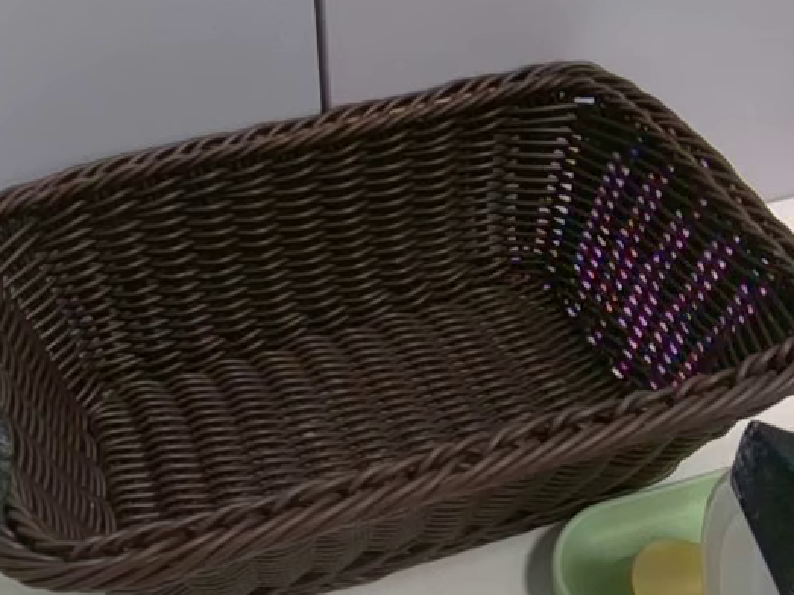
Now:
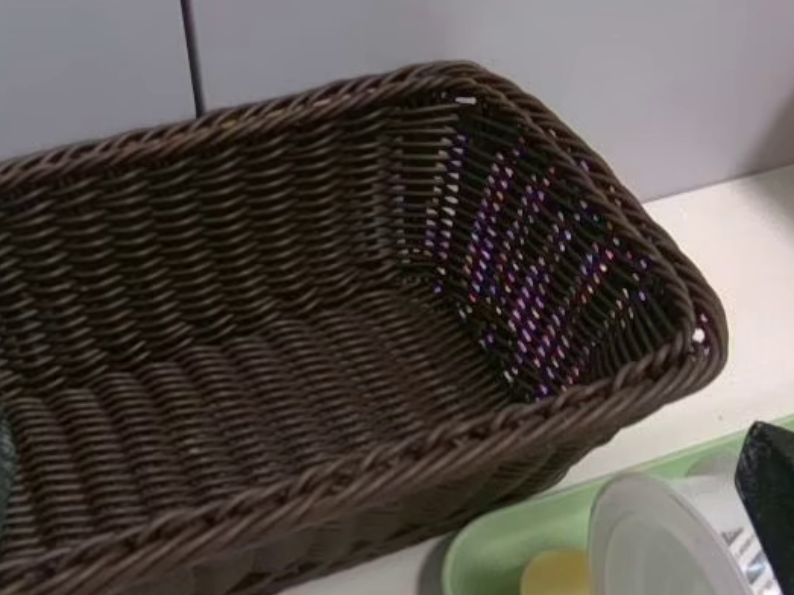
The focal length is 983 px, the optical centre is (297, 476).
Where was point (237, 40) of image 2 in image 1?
[364, 36]
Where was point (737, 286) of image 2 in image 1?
out of view
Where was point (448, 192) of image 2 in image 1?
[562, 190]
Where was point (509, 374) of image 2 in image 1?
[618, 370]
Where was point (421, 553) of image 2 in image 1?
[530, 540]
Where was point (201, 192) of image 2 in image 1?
[322, 185]
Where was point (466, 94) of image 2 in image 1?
[584, 94]
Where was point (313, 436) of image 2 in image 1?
[422, 424]
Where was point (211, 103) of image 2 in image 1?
[337, 99]
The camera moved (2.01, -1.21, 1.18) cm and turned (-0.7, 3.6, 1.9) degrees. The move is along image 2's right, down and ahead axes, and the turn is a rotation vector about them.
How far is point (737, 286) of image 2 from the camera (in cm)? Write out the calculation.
Match in image 1: out of view, so can't triangulate
Depth ≈ 47.8 cm
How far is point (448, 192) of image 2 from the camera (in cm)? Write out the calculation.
Match in image 1: (562, 190)
Lens distortion: small
Without the rotation = (562, 190) rotated by (0.7, -3.6, -1.9) degrees = (488, 174)
Parallax in x = 488 - 448 = 40 px
Pixels from centre = 488 - 297 = 191 px
Depth = (focal length · move right - pixels from centre · move ahead) / parallax = (983 · 2.01 - 191 · 1.18) / 40 = (1975.83 - 225.38) / 40 = 1750.45 / 40 = 43.8 cm
